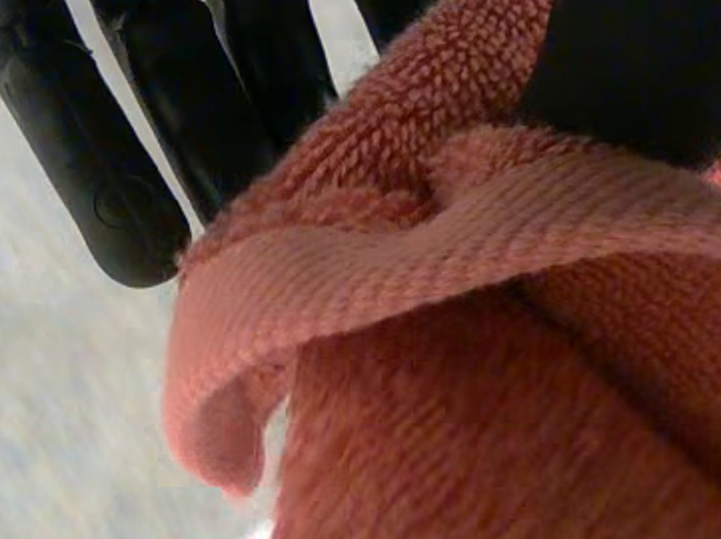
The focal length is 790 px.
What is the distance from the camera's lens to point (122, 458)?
0.640 meters

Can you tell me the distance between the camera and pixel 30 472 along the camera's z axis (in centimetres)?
61.5

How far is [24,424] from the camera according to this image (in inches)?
24.11

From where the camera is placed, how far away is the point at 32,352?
2.014 ft

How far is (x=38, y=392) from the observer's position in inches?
24.27

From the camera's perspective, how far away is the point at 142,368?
2.117 ft

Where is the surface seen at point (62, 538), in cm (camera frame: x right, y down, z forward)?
(-23.9, 21.6, 62.4)

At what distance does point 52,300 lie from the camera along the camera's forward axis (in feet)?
2.031

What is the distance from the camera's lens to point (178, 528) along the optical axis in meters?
0.658

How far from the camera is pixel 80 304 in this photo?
627 millimetres
